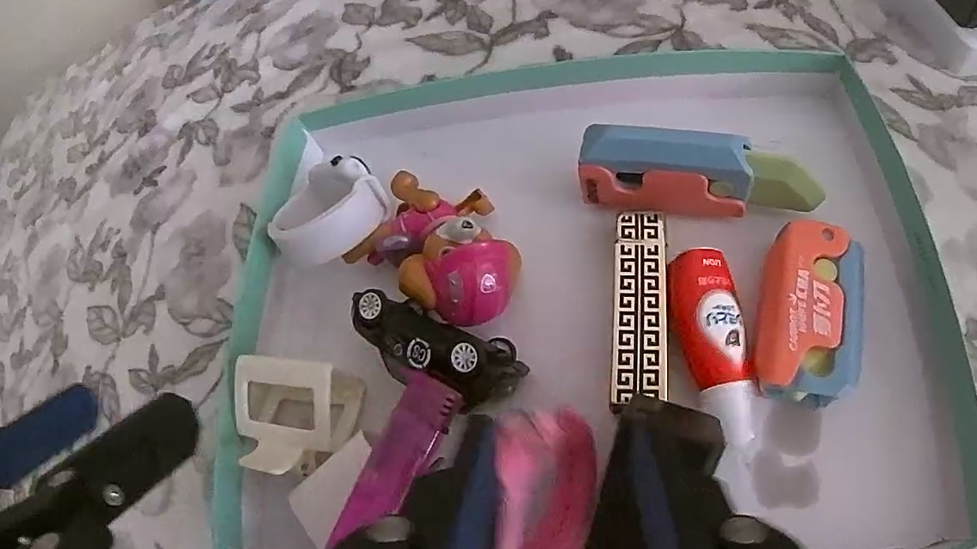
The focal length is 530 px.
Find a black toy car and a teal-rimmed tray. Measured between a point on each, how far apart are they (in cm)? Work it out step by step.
Black toy car: pixel (435, 348), depth: about 18.1 cm
Teal-rimmed tray: pixel (938, 287), depth: about 17.4 cm
Difference in the image plane: about 19.8 cm
Depth difference = 18.1 - 17.4 = 0.7 cm
Total distance = sqrt(difference in the image plane^2 + depth difference^2) = sqrt(19.8^2 + 0.7^2) = 19.8 cm
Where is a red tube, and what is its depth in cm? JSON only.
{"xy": [714, 330], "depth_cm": 18.3}
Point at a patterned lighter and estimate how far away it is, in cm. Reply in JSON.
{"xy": [641, 313], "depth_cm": 19.3}
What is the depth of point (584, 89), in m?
0.251
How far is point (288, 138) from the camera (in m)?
0.245
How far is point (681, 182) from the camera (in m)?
0.204
